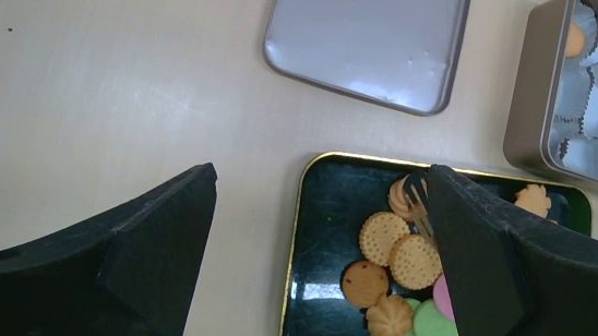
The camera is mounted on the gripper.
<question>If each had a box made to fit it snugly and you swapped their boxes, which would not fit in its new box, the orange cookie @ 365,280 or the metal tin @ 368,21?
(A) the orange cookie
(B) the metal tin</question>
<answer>B</answer>
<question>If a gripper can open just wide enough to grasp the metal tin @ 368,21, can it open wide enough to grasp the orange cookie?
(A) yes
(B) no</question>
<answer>A</answer>
